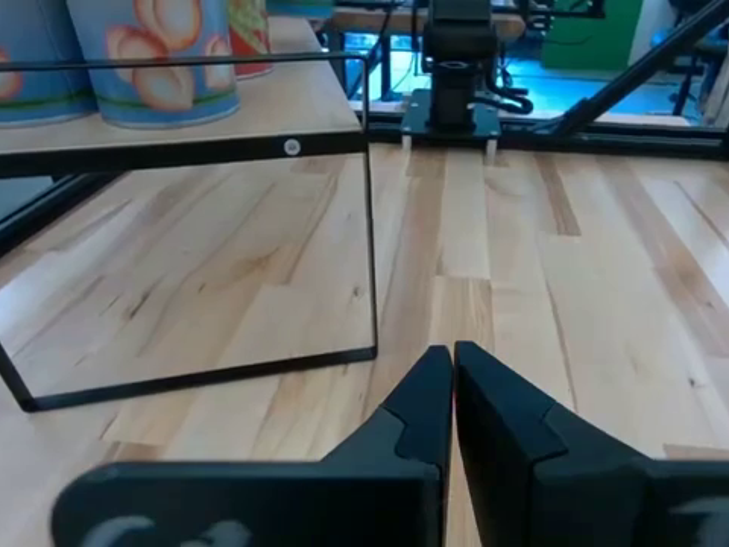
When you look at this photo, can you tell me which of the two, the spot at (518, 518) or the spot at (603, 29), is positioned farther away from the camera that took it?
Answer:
spot at (603, 29)
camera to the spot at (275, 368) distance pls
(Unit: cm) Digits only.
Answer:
31.2
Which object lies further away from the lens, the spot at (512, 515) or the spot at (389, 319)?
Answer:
spot at (389, 319)
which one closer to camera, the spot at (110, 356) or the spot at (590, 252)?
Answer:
spot at (110, 356)
